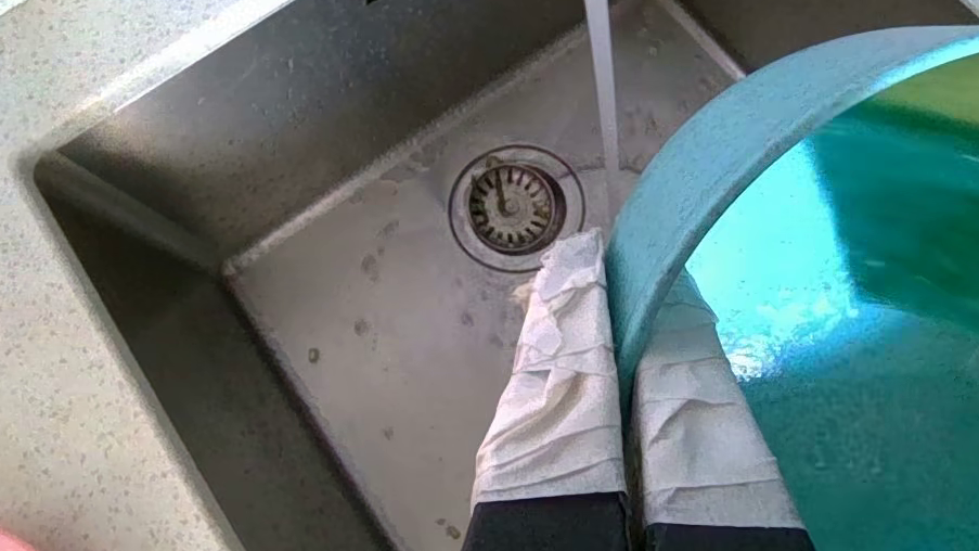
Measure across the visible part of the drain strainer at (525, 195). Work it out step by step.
True size ≈ 11.4 cm
Opposite edges: (465, 250), (563, 161)
Size in pixels = sqrt((563 - 465)^2 + (250 - 161)^2) = 132 px
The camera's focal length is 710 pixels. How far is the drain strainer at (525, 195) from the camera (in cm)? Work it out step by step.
Distance from the camera = focal length * true size / size in pixels = 710 * 11.4 / 132 = 61.3 cm
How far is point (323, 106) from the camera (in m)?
0.519
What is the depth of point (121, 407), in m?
0.345
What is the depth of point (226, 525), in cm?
33.6
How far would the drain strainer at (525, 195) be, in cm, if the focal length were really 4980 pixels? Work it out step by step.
Distance from the camera = focal length * true size / size in pixels = 4980 * 11.4 / 132 = 430.1 cm
